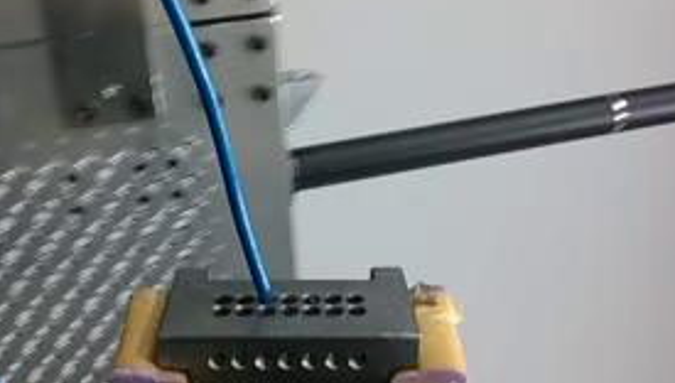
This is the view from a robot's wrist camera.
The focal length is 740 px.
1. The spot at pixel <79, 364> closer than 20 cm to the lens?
No.
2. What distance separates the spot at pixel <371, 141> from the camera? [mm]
525 mm.
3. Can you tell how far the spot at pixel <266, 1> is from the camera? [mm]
432 mm.
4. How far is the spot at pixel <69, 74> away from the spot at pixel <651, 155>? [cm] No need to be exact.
102 cm.
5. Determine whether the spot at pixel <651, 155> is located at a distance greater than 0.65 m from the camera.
Yes.
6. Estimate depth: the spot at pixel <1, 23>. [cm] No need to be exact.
39 cm.
